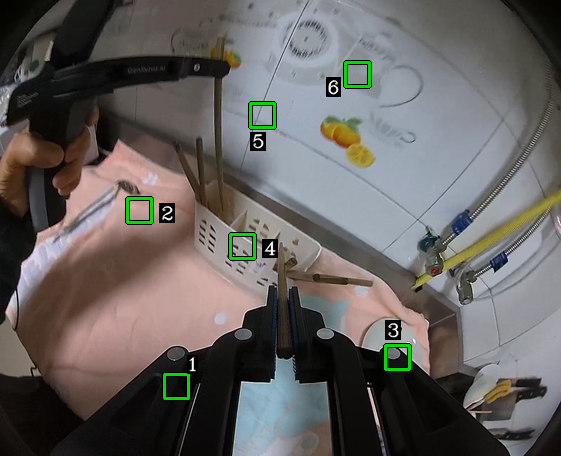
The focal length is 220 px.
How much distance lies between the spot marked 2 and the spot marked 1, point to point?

About 17.5 inches.

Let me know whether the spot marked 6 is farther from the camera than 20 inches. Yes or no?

No.

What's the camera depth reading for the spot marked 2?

About 15.3 inches.

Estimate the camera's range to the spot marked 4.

About 11.6 inches.

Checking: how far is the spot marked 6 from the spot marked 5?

About 6.4 inches.

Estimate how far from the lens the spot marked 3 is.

About 2.4 inches.

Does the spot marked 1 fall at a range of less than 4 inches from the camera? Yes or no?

Yes.

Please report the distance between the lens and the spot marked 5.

About 12.2 inches.

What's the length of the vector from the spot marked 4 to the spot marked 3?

About 9.9 inches.

